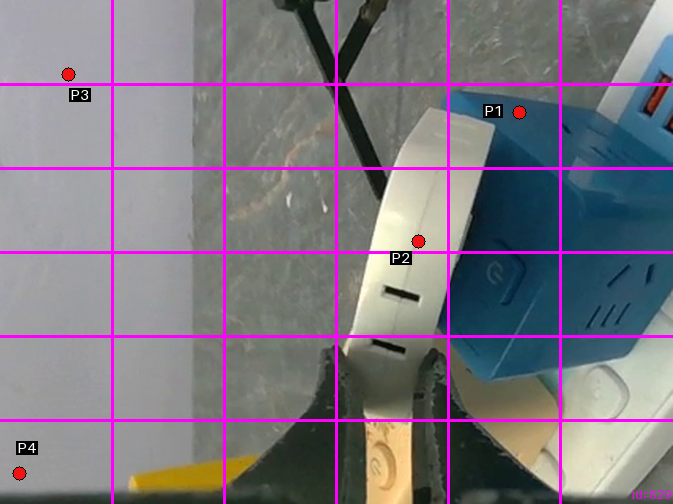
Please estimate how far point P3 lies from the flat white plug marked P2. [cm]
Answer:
57.9 cm
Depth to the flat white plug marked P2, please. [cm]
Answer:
12.7 cm
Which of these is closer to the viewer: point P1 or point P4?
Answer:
point P1
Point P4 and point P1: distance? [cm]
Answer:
60.6 cm
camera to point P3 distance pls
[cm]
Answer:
62.8 cm
